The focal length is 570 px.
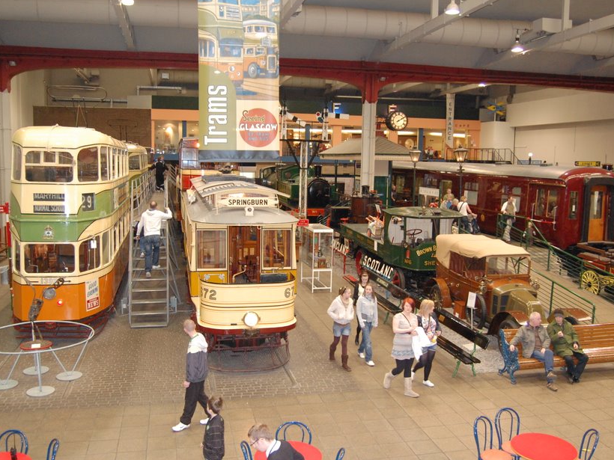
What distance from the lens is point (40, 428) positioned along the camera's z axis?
8439 millimetres

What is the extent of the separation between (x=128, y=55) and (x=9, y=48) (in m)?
4.46

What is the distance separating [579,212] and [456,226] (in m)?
5.82

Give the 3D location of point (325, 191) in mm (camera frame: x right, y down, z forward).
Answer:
(912, -1896, 28154)

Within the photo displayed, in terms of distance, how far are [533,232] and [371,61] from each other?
33.7 feet

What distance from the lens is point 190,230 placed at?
13184mm

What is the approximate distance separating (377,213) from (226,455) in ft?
46.9

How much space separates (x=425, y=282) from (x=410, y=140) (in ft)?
104

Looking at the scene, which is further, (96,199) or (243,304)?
(96,199)

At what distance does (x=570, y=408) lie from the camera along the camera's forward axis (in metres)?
9.50

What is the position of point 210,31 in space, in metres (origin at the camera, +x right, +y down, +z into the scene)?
(-2.07, -4.28, 12.17)

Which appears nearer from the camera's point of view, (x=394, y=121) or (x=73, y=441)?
(x=73, y=441)

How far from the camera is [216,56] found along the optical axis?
1223 centimetres

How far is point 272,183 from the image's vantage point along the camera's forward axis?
33.8 meters

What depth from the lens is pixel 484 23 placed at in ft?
68.3

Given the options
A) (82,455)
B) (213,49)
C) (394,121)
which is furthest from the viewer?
(394,121)

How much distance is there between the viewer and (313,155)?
2188cm

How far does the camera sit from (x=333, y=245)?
1847 centimetres

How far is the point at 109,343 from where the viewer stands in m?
12.3

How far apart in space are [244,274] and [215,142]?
2932 mm

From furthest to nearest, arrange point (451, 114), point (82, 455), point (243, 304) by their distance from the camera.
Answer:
1. point (451, 114)
2. point (243, 304)
3. point (82, 455)

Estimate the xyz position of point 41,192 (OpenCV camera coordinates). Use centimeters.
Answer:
(-548, -77, 1172)

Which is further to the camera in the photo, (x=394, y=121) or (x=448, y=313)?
(x=394, y=121)
